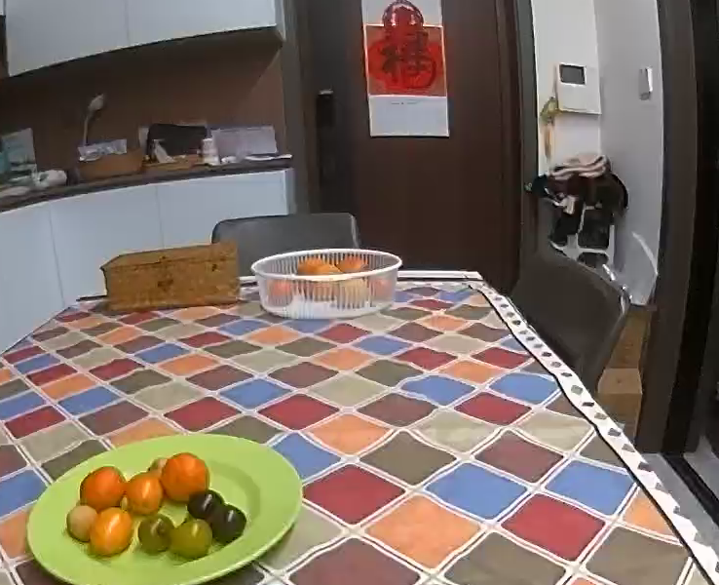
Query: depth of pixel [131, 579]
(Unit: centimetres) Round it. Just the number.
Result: 34
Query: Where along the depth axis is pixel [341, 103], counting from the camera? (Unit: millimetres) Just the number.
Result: 2484
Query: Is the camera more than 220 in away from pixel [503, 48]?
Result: no
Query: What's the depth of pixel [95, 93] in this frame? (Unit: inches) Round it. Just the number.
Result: 87
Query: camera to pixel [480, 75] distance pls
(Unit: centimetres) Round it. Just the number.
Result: 247
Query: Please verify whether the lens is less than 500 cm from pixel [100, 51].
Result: yes
